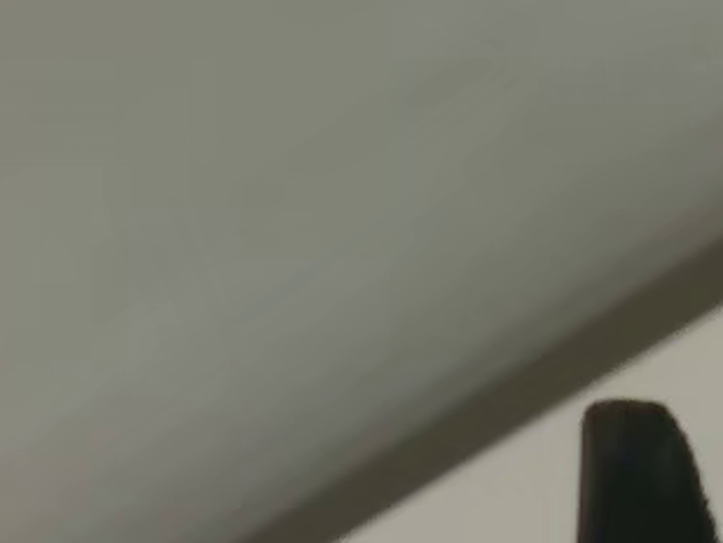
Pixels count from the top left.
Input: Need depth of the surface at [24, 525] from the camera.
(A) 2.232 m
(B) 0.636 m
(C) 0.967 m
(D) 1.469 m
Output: (B)
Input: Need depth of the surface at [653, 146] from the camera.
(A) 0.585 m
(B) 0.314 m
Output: (A)
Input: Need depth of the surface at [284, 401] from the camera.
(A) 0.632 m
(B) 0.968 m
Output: (A)
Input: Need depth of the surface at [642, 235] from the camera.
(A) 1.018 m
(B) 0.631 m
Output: (B)
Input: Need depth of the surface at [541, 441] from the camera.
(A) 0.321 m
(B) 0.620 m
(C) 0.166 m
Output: (B)
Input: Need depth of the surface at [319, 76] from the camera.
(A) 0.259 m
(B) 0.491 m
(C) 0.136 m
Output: (B)
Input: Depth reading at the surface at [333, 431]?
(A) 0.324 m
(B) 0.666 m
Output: (B)
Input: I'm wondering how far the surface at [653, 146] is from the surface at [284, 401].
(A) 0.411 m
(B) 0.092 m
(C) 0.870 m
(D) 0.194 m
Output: (D)
